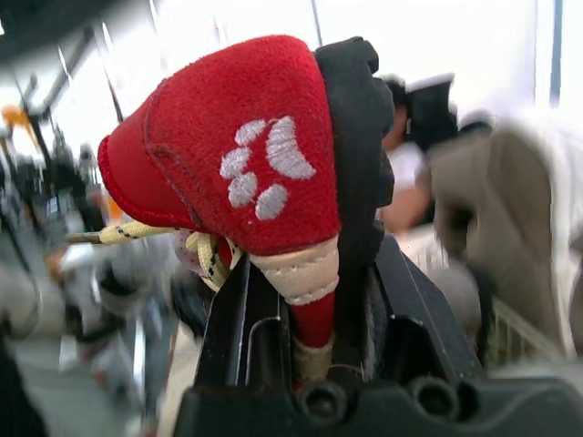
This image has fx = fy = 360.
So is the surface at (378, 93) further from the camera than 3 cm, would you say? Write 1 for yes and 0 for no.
1
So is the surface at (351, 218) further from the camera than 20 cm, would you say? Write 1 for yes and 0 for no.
0
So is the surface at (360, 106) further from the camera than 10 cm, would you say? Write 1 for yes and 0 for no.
0
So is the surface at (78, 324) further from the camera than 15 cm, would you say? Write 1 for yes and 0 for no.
1
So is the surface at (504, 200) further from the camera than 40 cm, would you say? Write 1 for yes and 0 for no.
0
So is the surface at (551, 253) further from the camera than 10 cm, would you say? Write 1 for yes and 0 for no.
1
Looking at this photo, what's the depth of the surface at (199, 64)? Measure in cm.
6.2
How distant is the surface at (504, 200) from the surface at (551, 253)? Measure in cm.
4.3
